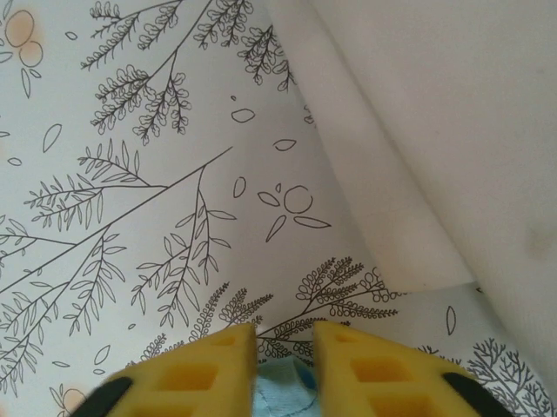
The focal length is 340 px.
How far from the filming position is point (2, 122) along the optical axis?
119mm

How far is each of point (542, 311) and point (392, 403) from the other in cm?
3.7

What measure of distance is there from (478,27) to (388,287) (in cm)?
6.0

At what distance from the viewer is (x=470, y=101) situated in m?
0.070

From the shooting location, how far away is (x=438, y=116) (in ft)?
0.236

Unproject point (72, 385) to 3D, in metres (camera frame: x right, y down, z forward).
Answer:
(-0.073, 0.062, 0.118)

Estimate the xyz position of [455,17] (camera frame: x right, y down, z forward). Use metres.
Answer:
(0.036, -0.040, 0.070)

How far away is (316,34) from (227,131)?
0.120 ft

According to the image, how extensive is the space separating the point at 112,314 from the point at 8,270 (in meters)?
0.046

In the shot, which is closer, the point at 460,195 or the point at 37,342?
the point at 460,195

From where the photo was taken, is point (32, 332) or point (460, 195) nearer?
point (460, 195)

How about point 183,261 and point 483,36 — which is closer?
point 483,36

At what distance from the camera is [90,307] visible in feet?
0.374

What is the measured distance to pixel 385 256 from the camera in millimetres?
82

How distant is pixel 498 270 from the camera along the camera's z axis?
7.0cm

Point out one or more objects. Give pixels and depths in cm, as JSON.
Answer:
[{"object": "cream-white t-shirt", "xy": [435, 130], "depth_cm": 7.2}]

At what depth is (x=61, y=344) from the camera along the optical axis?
0.387ft

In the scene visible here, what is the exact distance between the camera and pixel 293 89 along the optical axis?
0.310ft
